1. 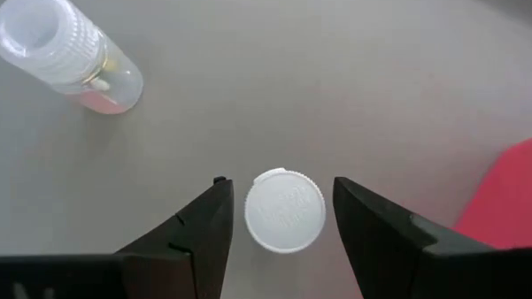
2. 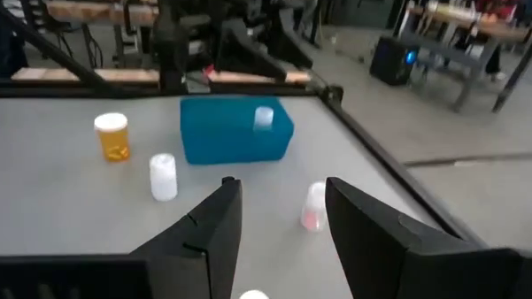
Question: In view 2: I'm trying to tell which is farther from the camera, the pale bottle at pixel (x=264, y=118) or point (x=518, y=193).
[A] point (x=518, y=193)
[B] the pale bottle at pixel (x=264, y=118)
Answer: A

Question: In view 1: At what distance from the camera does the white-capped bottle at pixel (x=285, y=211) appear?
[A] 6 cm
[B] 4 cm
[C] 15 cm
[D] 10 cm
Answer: D

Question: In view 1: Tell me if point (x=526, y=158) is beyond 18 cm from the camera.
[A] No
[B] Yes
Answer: A

